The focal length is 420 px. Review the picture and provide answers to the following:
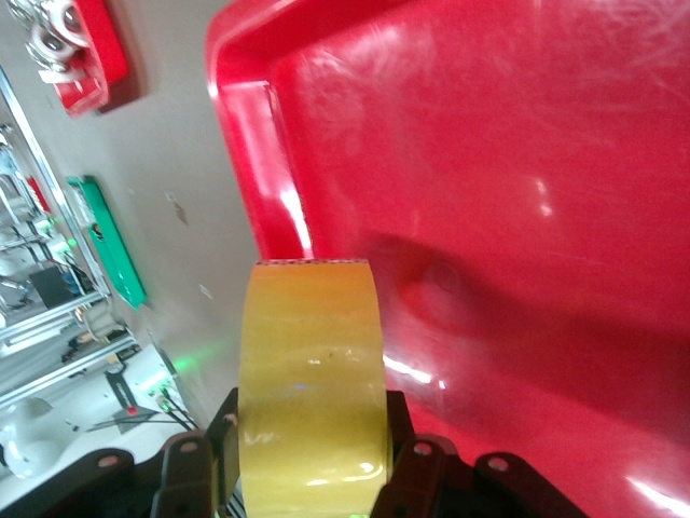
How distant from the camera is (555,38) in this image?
0.401 ft

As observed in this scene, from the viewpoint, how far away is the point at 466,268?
18.5 centimetres

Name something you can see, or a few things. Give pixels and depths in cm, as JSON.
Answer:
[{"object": "shiny red tray", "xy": [485, 194], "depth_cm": 16.3}, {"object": "tape", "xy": [314, 378], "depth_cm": 13.9}]

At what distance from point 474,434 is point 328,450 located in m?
0.125

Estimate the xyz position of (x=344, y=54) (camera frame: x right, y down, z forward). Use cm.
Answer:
(-0.1, -9.4, 18.9)

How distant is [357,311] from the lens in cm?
14.9

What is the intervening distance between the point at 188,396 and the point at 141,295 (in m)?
0.340

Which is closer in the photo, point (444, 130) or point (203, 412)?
point (444, 130)

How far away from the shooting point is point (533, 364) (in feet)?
0.583

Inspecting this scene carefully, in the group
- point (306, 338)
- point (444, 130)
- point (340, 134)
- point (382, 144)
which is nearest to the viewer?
point (306, 338)

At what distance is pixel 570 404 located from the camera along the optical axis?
0.171m

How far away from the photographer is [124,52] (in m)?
0.418

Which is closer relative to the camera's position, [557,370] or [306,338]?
[306,338]

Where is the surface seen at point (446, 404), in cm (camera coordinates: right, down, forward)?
(5.6, 8.1, 23.5)

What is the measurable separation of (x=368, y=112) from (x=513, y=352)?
0.127 m

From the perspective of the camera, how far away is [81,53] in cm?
53.4

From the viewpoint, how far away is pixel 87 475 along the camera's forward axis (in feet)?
0.335

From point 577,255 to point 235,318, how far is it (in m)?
0.419
